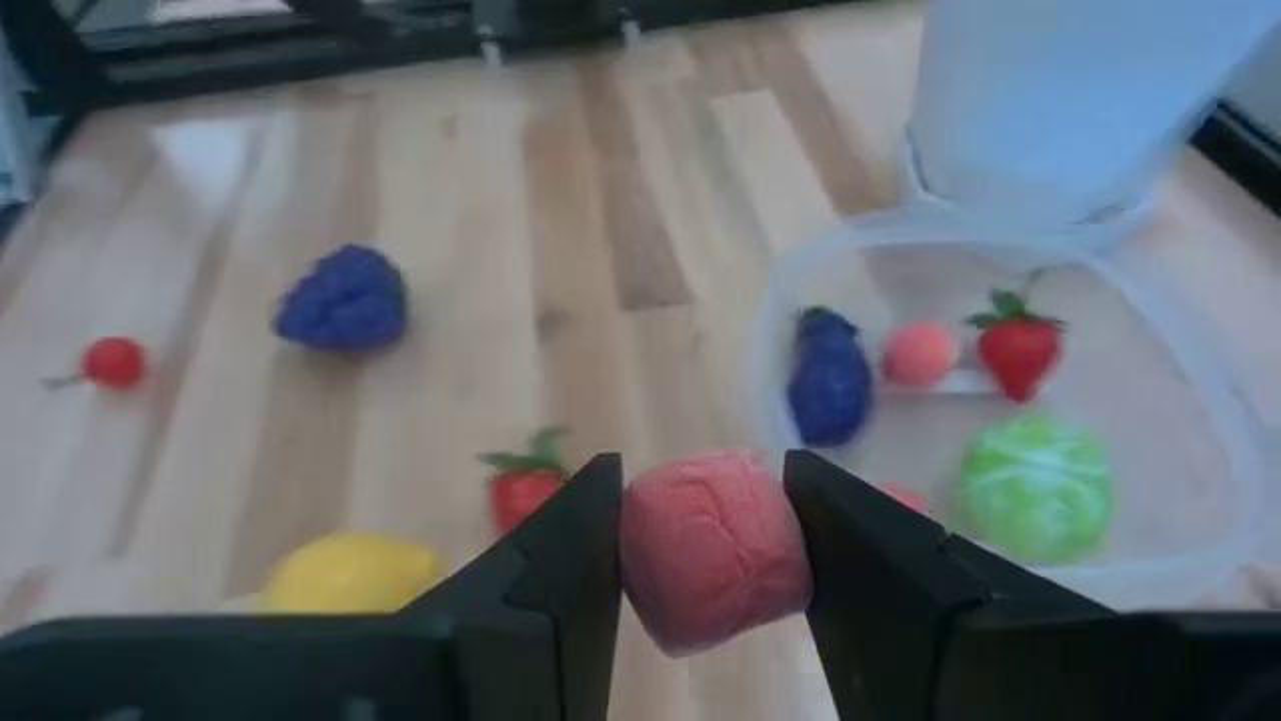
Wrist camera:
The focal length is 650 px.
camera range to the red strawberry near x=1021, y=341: 269 millimeters
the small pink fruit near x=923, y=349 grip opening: 30 millimeters
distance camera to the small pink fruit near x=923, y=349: 275 millimeters
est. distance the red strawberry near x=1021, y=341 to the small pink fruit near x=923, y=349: 39 millimeters
